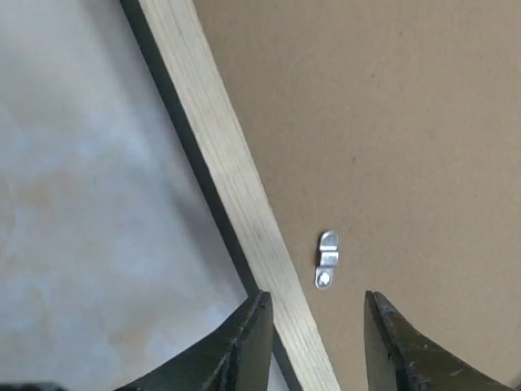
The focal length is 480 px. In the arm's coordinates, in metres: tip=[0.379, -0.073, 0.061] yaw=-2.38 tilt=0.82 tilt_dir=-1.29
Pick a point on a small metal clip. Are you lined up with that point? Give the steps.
Small metal clip: at (327, 265)
Where the gripper would land if lowered vertically: (274, 279)
Gap right in the picture ≈ 0.023 m
Gap up in the picture ≈ 0.003 m
Picture right, in the arm's axes = (cos(yaw), sin(yaw)) = (cos(-2.38), sin(-2.38)) = (-0.724, -0.690)
Picture up, in the arm's axes = (-sin(yaw), cos(yaw)) = (0.690, -0.724)
Move = gap right × picture right + gap up × picture up = 0.023 × (-0.724, -0.690) + 0.003 × (0.690, -0.724) = (-0.015, -0.018) m
Target = tip + move = (0.379, -0.073) + (-0.015, -0.018) = (0.364, -0.091) m
Distance to move = √((-0.015)² + (-0.018)²) = 0.023 m
Lined up (within 0.02 m)? 0.023 ≥ 0.02, so no
